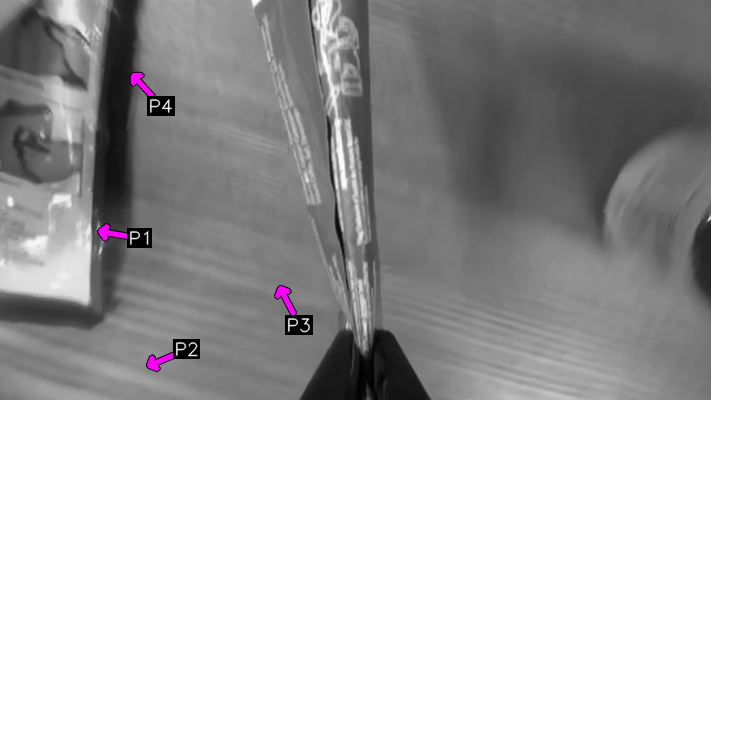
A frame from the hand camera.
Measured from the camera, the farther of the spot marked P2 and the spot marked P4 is the spot marked P2.
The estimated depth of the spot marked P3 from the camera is 212mm.
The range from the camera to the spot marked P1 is 198mm.
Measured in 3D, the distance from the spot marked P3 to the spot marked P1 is 89mm.
